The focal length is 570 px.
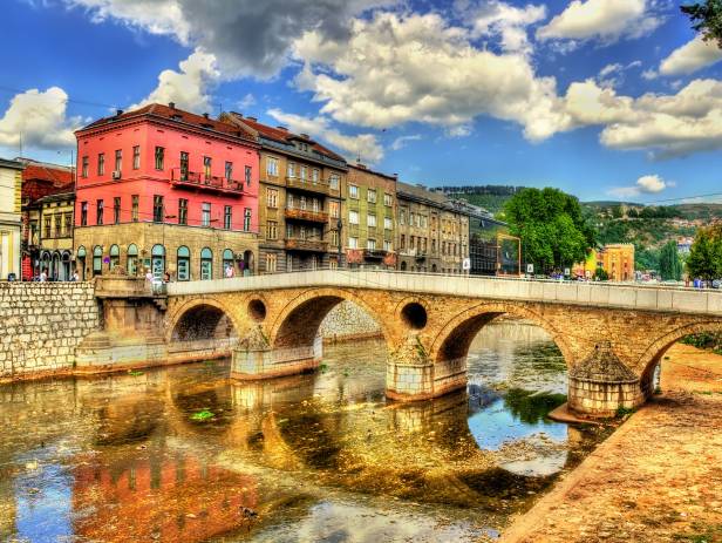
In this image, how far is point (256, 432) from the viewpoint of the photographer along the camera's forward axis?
70.0 ft

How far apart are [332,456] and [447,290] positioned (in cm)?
1002

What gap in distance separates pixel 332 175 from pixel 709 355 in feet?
110

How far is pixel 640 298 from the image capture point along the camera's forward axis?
2064 cm

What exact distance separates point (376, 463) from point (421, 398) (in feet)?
28.2

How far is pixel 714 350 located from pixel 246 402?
93.2 ft

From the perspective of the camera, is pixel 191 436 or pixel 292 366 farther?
pixel 292 366

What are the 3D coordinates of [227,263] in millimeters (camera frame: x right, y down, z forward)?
(-10254, -632, 44031)

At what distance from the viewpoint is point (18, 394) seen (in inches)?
1086

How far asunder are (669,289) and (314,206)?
35.7 metres

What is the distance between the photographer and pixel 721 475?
13891mm

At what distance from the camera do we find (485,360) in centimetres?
3766

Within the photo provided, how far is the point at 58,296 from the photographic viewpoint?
108ft

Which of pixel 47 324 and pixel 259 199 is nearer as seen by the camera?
pixel 47 324

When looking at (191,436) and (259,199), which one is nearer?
(191,436)

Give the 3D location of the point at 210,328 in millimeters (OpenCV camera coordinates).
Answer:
(-10390, 3962, 39406)

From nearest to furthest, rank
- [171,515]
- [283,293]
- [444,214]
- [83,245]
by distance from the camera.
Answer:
1. [171,515]
2. [283,293]
3. [83,245]
4. [444,214]

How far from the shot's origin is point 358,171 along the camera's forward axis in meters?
56.8

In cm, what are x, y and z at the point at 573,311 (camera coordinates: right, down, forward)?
(823, 154, 2209)

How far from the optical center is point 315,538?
12047 mm

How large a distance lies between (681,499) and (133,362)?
3059cm

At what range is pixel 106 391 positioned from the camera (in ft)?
94.0

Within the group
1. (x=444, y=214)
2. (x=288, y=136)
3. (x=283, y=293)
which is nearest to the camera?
(x=283, y=293)
